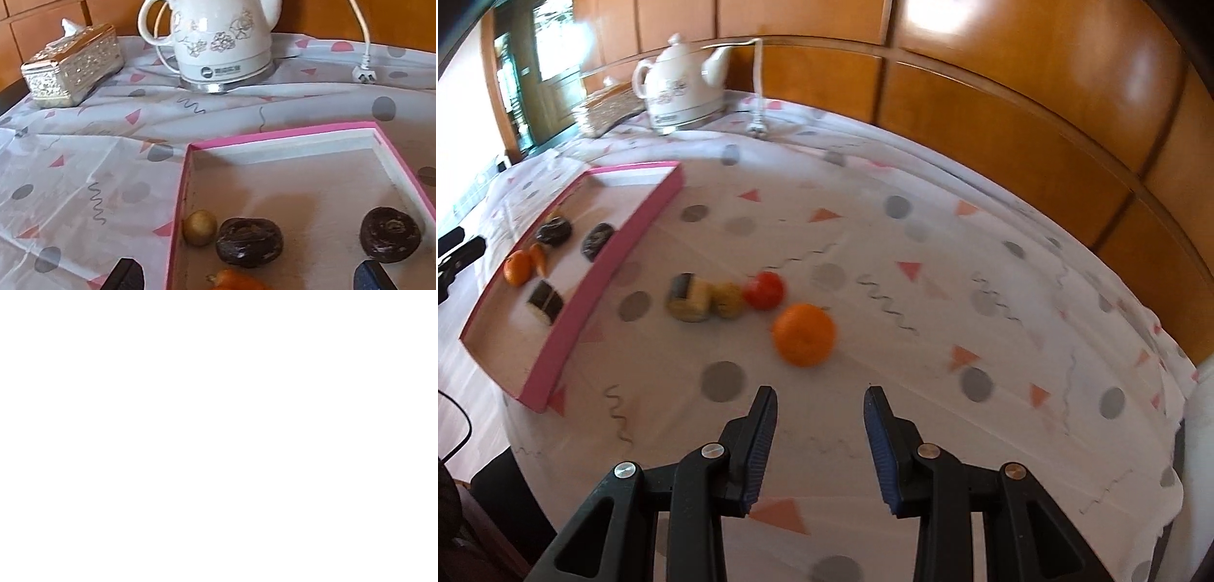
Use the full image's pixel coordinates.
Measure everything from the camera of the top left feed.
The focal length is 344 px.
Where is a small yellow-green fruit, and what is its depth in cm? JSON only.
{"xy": [200, 227], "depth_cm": 24.7}
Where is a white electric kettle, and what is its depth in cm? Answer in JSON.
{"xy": [220, 28], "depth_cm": 42.9}
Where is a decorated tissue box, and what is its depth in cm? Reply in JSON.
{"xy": [72, 64], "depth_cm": 50.5}
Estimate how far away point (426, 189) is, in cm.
27.9
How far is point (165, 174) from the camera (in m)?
0.343
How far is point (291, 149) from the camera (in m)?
0.329
